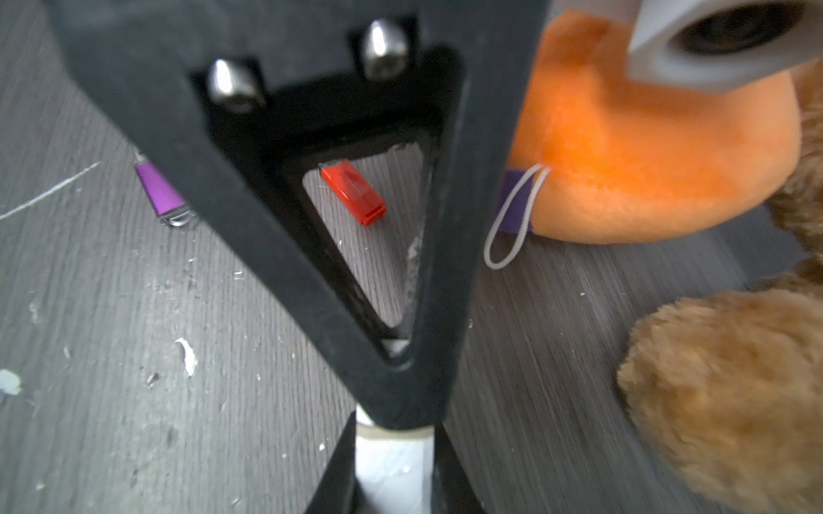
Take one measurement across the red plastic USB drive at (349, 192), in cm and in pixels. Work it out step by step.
Physical span: about 1.7 cm
Edge pixels: (340, 200), (364, 179)
Span in pixels = sqrt((364 - 340)^2 + (200 - 179)^2) = 32 px
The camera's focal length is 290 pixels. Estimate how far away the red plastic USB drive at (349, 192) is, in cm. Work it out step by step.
Depth = focal length * physical span / span in pixels = 290 * 1.7 / 32 = 15.4 cm
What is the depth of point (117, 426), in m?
0.108
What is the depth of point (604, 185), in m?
0.104
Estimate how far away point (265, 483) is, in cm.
10.7
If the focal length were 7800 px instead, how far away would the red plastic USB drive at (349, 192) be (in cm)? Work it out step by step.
Depth = focal length * physical span / span in pixels = 7800 * 1.7 / 32 = 414.4 cm
